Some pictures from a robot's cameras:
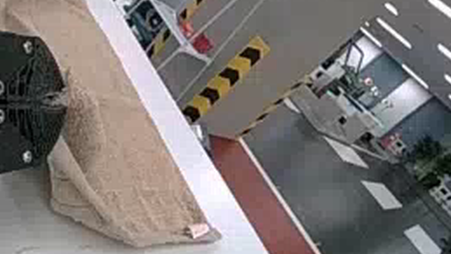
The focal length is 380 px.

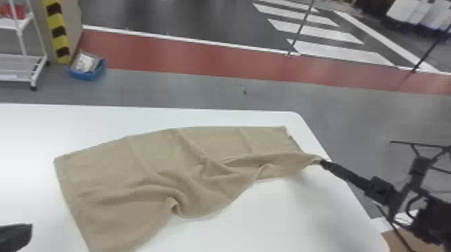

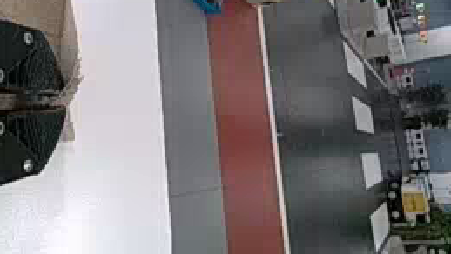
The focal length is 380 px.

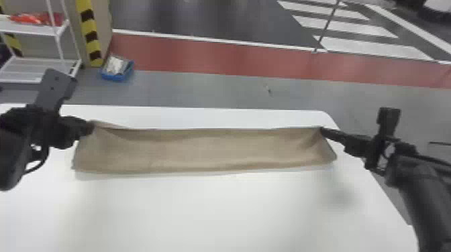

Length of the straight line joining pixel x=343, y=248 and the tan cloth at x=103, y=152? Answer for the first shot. 11.3 ft
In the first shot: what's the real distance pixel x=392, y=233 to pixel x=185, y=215 18.4 ft
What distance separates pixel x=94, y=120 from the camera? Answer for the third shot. 1.0 ft
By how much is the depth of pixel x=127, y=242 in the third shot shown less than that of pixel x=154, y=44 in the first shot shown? 8.2 ft
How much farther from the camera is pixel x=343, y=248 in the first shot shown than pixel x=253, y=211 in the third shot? 3.4 ft
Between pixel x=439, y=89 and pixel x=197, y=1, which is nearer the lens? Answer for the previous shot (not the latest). pixel x=197, y=1
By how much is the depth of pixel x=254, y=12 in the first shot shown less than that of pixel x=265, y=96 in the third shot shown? 1.7 ft
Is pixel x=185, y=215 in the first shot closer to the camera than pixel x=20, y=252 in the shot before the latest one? no
